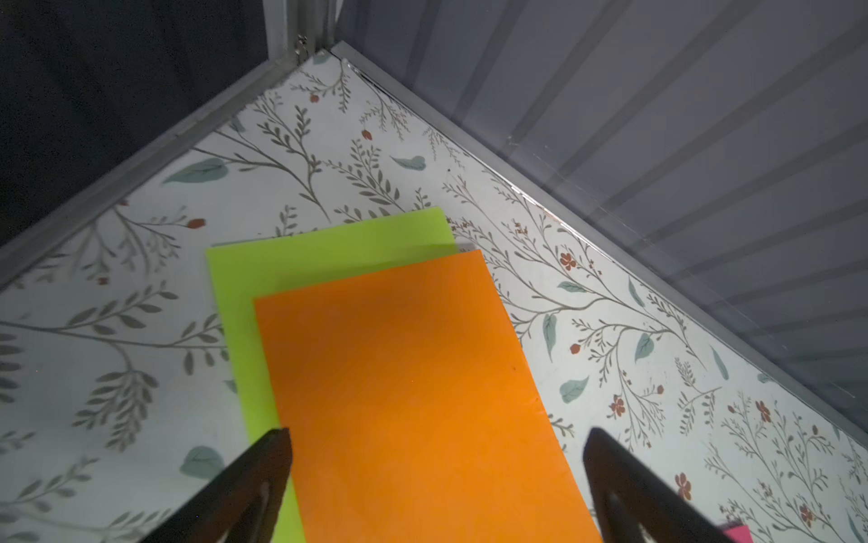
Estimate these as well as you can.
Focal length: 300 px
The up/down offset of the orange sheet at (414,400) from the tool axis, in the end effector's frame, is 54 mm down.
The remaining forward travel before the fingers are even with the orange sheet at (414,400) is 63 mm.
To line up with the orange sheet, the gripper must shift left.
